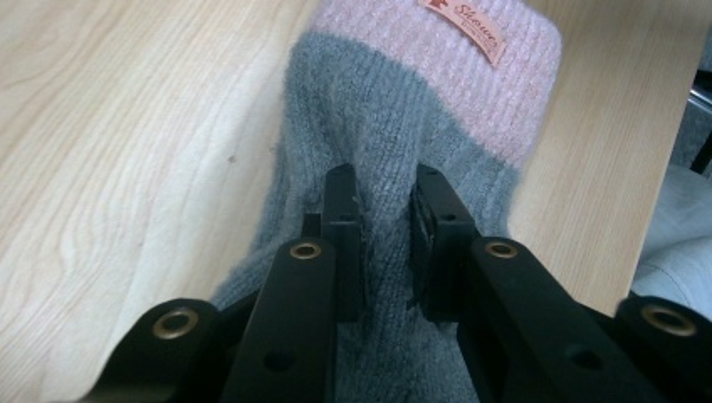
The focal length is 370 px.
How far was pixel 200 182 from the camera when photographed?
0.632 feet

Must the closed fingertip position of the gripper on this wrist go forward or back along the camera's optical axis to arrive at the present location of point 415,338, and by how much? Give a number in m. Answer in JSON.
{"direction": "back", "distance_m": 0.017}

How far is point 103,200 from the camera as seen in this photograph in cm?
18.5

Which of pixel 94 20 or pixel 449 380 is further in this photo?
pixel 94 20

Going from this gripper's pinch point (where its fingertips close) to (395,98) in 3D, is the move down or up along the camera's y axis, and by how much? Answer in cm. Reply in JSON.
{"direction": "up", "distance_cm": 4.0}

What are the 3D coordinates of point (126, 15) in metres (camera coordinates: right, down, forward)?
(-0.131, -0.106, 0.206)

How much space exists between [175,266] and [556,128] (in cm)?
23.4

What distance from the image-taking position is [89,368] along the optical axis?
17.0cm

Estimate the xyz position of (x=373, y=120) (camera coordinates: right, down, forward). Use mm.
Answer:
(5, -24, 109)

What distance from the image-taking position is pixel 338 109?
4.66 inches

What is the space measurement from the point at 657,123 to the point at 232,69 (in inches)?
10.64

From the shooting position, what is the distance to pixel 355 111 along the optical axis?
11.4 centimetres

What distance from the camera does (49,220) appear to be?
0.180 m

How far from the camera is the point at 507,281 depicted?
6.5 cm

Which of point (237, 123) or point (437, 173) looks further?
point (237, 123)

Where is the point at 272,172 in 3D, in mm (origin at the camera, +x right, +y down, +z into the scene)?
(-45, -16, 198)

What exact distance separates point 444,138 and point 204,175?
13.0 cm

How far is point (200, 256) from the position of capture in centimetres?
18.5

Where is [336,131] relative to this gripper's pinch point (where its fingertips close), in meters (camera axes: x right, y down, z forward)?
(-0.016, -0.031, 0.007)

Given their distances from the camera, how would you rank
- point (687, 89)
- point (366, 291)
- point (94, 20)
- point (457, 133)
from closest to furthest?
point (366, 291) → point (457, 133) → point (94, 20) → point (687, 89)

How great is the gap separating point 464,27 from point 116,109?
0.180m

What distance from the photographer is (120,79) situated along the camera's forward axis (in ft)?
0.651

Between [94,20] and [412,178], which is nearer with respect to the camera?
[412,178]

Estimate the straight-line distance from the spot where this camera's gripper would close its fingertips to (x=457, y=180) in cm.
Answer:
3.5

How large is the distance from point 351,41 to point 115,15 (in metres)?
0.163

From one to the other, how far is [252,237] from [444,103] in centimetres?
11.7

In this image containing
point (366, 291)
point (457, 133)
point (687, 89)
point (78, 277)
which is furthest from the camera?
point (687, 89)
